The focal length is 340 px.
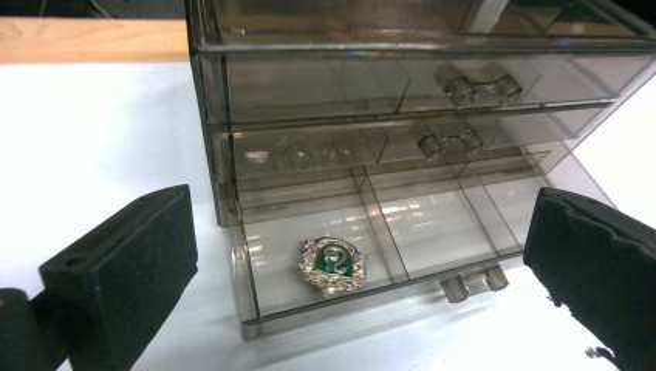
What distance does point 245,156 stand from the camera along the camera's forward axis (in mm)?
142

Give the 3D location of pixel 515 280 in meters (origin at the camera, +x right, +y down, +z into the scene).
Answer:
(0.109, 0.055, 0.194)

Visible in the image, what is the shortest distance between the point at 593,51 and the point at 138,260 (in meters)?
0.20

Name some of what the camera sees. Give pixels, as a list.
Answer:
- clear handle (477, 84)

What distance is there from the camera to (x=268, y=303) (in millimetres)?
162

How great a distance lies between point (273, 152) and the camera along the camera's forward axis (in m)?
0.14

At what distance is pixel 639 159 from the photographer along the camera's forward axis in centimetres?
28.6

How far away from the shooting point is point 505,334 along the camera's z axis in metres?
0.17

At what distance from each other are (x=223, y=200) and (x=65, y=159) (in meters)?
0.11

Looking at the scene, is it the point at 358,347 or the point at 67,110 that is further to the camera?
the point at 67,110

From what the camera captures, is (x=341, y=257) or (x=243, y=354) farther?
(x=341, y=257)

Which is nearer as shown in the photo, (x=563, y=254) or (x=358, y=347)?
(x=563, y=254)

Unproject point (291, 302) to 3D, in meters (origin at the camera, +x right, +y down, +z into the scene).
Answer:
(-0.018, 0.057, 0.165)

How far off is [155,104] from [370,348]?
20.4cm

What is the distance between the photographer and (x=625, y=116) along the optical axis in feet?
1.07

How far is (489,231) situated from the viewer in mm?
210

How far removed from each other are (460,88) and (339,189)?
84 millimetres

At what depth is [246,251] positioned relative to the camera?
17.0 cm
